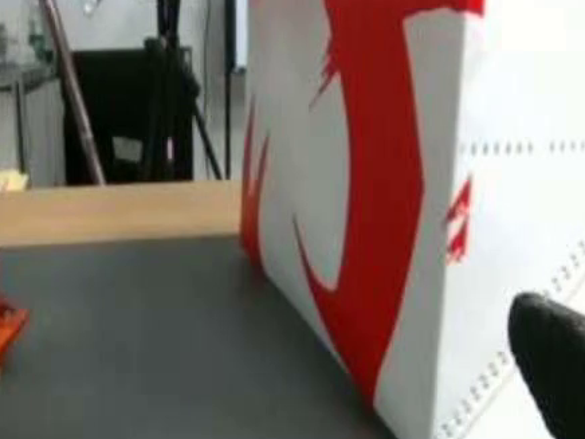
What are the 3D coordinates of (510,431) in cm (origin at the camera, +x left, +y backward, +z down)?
(-8.2, -26.3, 6.2)

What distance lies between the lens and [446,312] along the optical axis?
0.812 ft

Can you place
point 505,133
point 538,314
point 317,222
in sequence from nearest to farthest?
1. point 538,314
2. point 505,133
3. point 317,222

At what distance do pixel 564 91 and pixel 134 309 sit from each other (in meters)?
0.264

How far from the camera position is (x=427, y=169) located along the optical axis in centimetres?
25.3

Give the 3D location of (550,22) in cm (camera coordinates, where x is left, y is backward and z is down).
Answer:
(-8.7, -24.6, -5.0)

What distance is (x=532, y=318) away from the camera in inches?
4.82

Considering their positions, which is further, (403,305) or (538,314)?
(403,305)

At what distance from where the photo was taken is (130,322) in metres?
0.391

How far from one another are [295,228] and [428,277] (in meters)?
0.129

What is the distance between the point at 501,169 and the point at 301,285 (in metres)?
0.150

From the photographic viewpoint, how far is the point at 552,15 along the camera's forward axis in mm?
246

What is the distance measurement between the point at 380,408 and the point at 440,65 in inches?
4.49

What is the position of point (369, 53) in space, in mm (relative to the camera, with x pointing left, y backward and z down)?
(-30, -284, -51)

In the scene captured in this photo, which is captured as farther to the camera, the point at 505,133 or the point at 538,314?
the point at 505,133

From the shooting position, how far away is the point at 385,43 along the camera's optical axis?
27.3cm

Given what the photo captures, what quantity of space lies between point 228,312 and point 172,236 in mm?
173

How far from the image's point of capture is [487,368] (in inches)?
10.10

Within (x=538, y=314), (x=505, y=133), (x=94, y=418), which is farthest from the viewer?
(x=94, y=418)

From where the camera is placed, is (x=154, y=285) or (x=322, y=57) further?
(x=154, y=285)

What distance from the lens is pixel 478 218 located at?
24.6cm

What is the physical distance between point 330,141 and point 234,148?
2.402 metres

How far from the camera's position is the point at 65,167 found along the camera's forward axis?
2.610 meters
